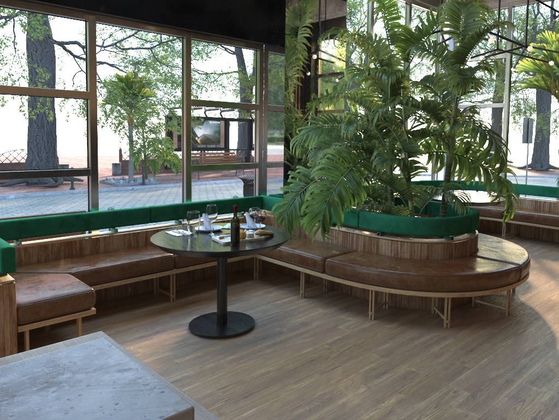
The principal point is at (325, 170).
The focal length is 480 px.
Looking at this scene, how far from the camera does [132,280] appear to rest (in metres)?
4.16

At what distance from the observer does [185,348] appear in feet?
11.6

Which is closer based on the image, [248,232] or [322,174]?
[248,232]

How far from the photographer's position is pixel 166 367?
3.25 m

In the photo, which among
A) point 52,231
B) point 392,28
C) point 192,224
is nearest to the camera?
point 192,224

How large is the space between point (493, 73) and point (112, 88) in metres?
3.85

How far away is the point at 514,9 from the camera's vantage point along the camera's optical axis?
7.93m

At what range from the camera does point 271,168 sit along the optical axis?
5.78m

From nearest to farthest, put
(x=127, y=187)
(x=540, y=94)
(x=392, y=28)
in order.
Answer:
(x=127, y=187)
(x=392, y=28)
(x=540, y=94)

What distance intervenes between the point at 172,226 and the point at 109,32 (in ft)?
6.61

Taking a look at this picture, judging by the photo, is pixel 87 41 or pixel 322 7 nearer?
pixel 87 41

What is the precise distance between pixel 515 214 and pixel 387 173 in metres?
3.21

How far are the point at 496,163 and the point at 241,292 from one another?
9.07 ft

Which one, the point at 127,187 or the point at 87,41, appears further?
the point at 127,187

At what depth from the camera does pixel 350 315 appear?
425 cm

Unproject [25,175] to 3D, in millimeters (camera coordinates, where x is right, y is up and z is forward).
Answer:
(-2521, -34, 4076)

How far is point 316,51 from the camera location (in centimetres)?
587

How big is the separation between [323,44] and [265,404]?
428 centimetres

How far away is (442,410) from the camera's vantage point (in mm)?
2800

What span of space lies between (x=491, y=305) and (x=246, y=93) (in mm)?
3509

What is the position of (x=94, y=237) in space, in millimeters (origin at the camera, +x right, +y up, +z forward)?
(-2088, -600, 4382)

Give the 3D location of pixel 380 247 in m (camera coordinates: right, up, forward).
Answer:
(0.52, -0.72, 4.56)

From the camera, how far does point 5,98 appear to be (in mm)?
3984
